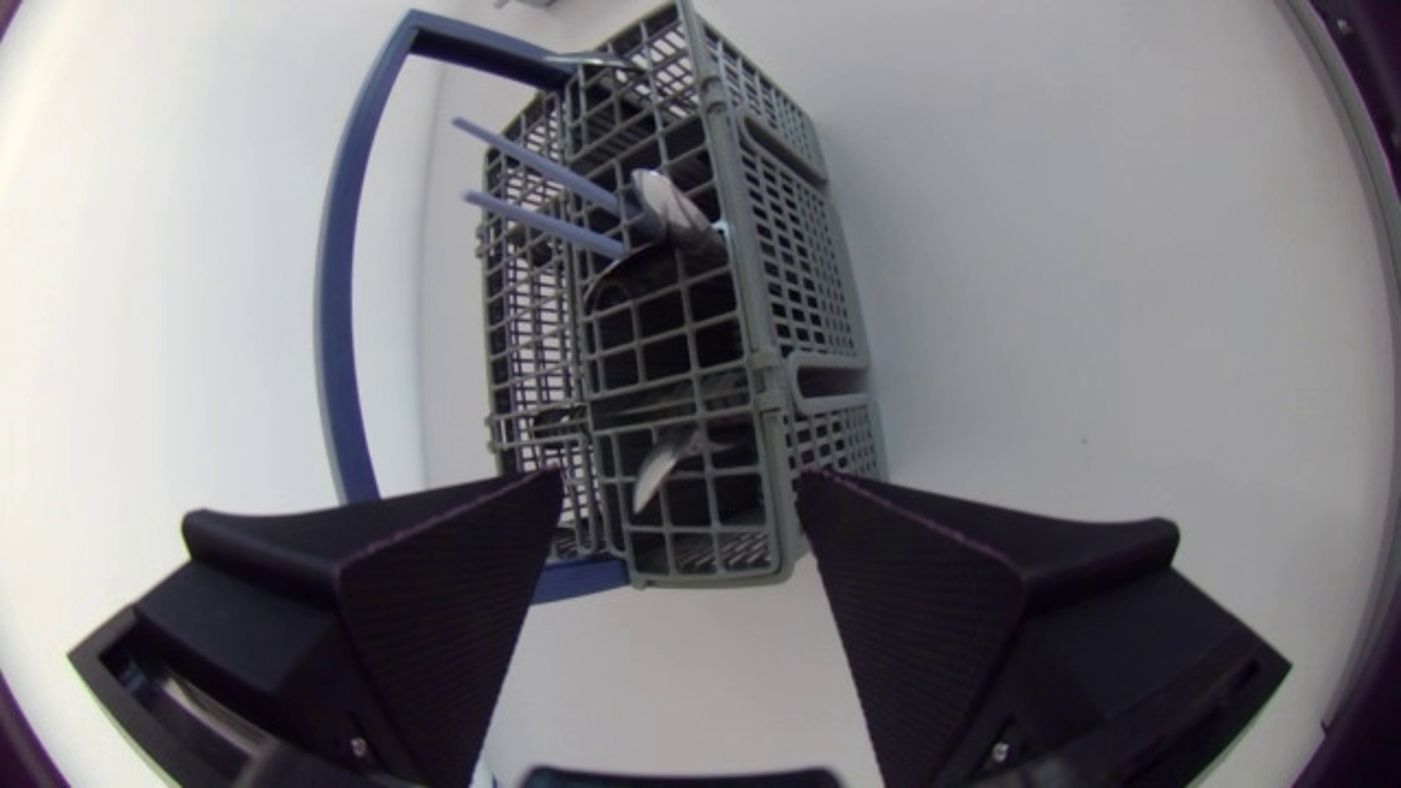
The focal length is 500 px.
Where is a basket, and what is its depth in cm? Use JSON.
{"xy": [751, 320], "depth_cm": 14.0}
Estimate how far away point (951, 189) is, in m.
0.207
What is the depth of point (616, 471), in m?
0.170
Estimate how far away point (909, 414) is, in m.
0.220
